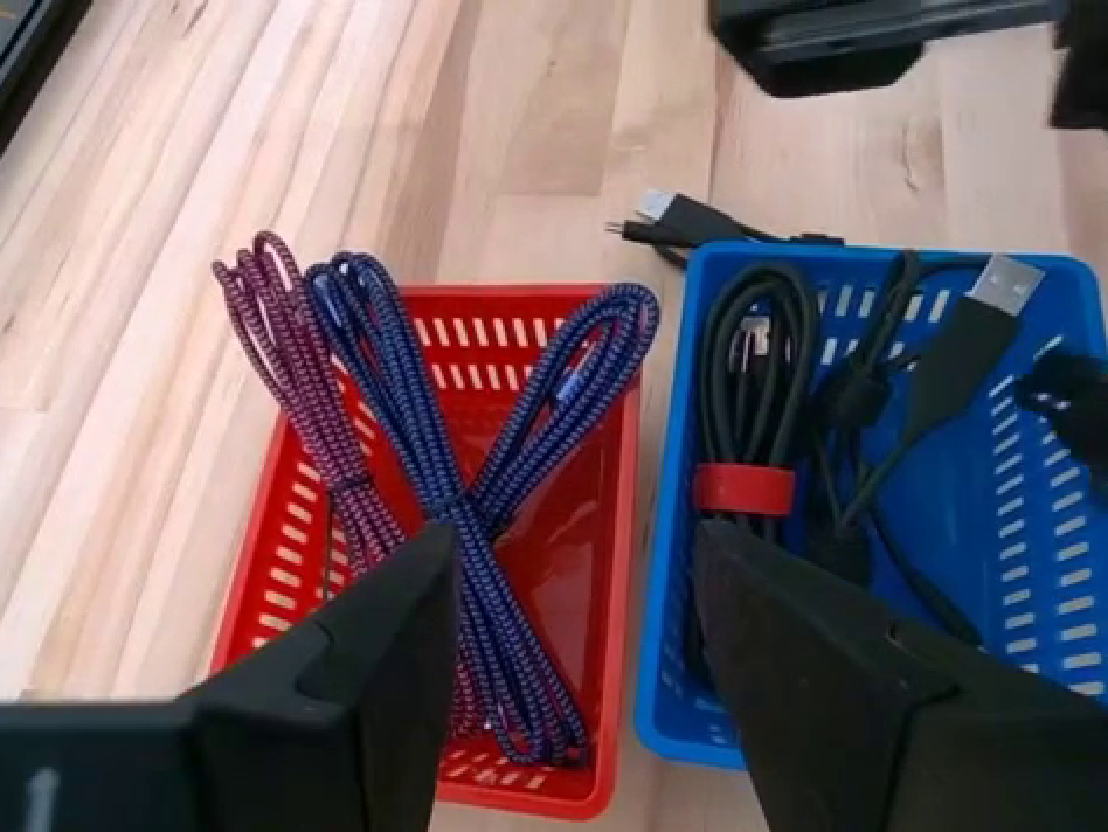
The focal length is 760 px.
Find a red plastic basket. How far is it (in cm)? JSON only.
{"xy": [487, 326], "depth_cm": 25.8}
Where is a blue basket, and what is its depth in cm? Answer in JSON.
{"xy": [1027, 550], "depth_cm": 21.8}
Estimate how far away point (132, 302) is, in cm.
35.4
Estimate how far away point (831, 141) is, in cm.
32.1
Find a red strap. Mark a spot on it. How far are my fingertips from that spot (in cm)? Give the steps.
Where the fingertips would meet: at (585, 559), depth ≈ 11.0 cm
Red strap: at (746, 489), depth ≈ 21.3 cm
Ahead = object depth - fingertip depth = 21.3 - 11.0 = 10.3 cm
Right of the fingertips ≈ 5.5 cm
Down from the fingertips ≈ -0.2 cm
Total distance = √(ahead² + right² + down²) = √(10.3² + 5.5² + (-0.2)²) = 11.7 cm
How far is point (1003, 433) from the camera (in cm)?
24.0
